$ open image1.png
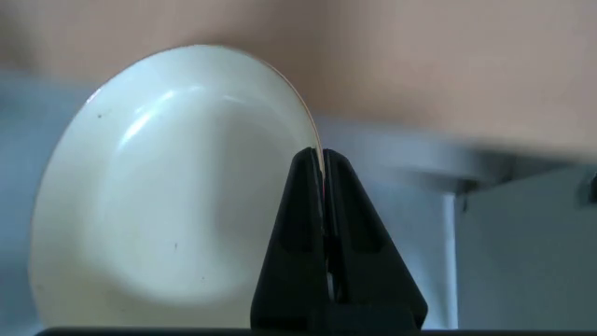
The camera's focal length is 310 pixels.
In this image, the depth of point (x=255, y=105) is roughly 16 cm.
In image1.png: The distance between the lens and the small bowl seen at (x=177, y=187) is 17 cm.
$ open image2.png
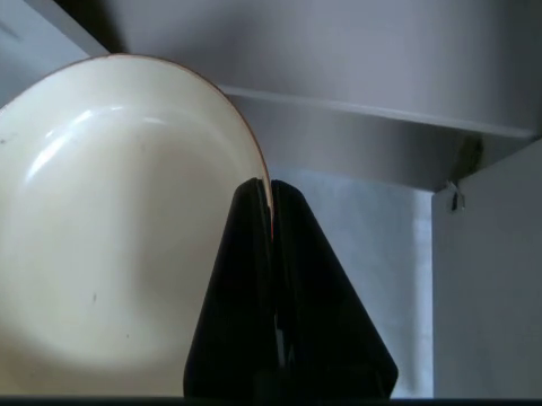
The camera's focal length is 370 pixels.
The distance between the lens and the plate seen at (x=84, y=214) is 17 cm.
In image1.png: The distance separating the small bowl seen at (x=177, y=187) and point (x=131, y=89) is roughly 6 cm.
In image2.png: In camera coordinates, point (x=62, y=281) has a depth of 16 cm.
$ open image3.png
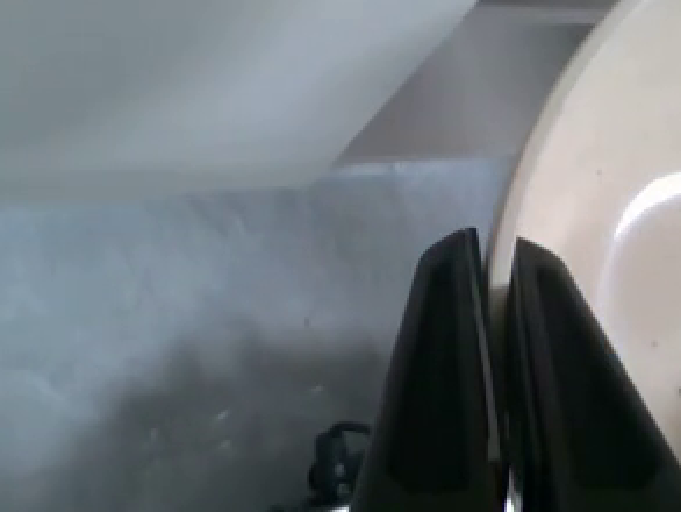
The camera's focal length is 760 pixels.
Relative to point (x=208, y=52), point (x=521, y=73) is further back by 37 cm.
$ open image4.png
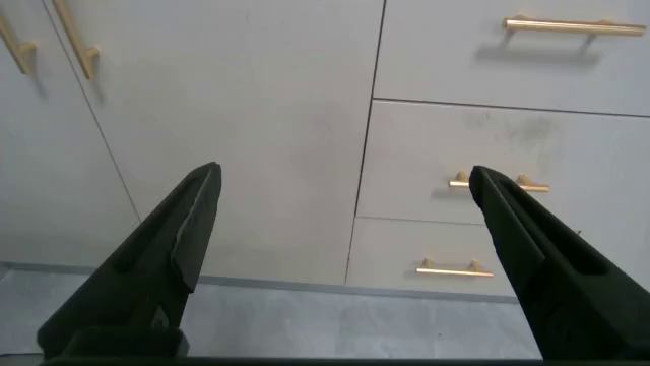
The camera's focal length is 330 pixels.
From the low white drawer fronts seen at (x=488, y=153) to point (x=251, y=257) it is 54 cm.
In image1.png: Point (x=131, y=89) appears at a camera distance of 17 cm.
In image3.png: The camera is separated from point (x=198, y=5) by 32 cm.
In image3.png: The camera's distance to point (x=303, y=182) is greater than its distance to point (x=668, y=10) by 57 cm.
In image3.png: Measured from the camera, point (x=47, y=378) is 70 cm away.
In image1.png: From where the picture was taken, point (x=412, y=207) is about 88 cm away.
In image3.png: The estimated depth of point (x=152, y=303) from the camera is 73 cm.
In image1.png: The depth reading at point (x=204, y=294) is 15 cm.
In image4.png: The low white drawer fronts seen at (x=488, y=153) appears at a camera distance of 54 cm.
